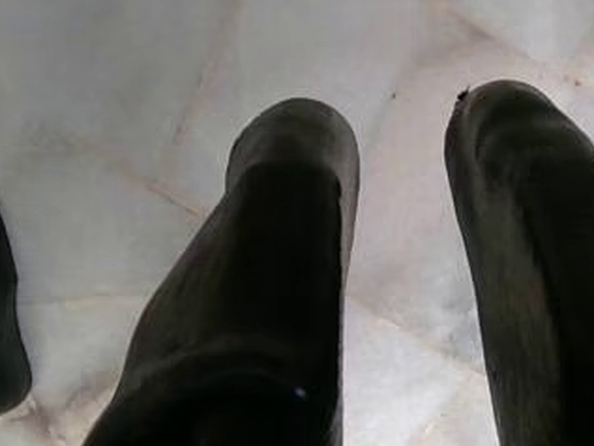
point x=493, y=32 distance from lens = 62.5 centimetres
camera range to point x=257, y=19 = 63.2 centimetres
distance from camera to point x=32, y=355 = 67.9 centimetres
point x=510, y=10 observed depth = 62.3 centimetres
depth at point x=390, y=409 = 66.7 centimetres
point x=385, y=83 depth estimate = 63.3 centimetres
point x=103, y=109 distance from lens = 64.5 centimetres
